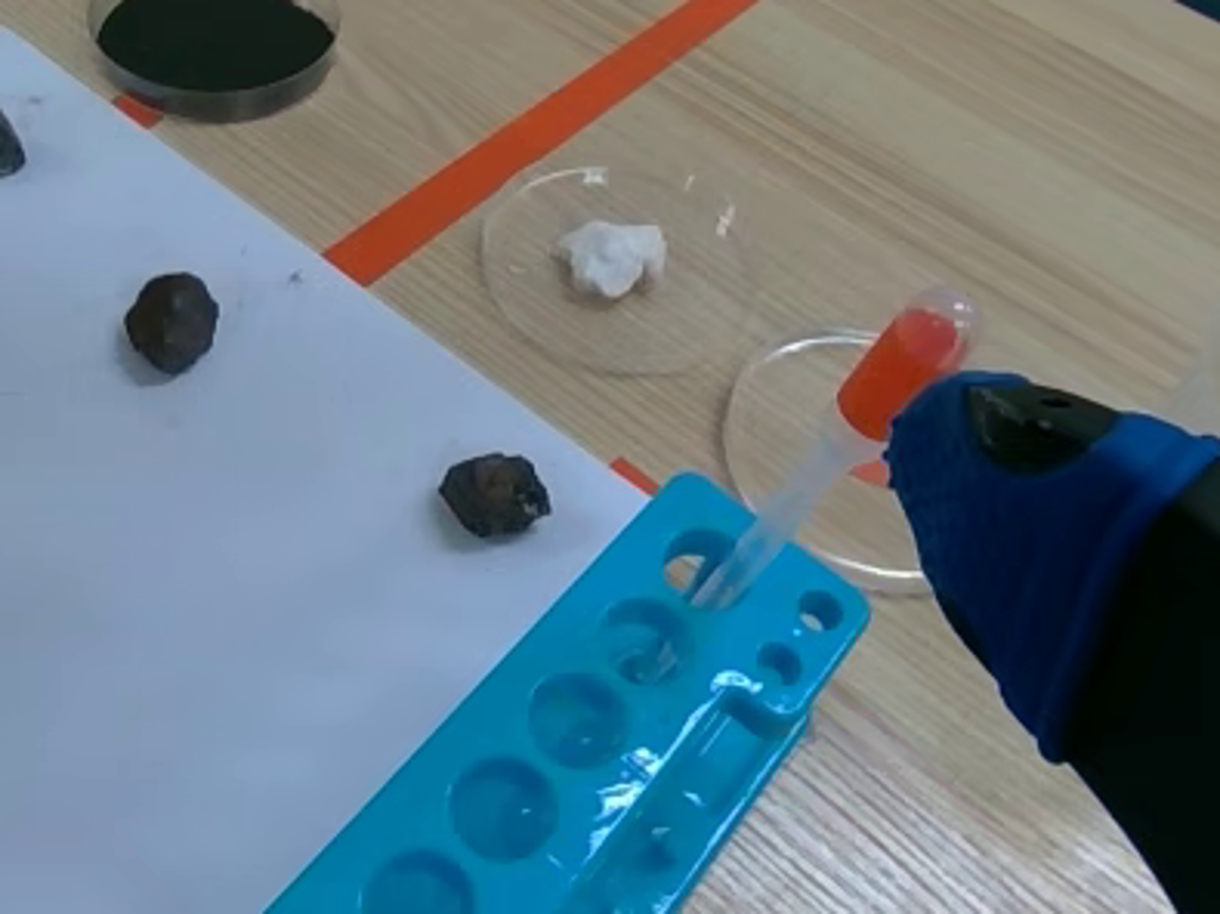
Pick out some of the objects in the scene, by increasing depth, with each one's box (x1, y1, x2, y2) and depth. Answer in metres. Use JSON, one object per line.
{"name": "dark rock", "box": [439, 454, 550, 537], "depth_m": 0.319}
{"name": "dark rock", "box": [124, 272, 219, 374], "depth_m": 0.341}
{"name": "clear petri dish", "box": [723, 327, 930, 596], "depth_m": 0.374}
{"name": "white cotton ball", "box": [553, 219, 667, 300], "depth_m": 0.383}
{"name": "clear petri dish", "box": [482, 167, 757, 377], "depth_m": 0.396}

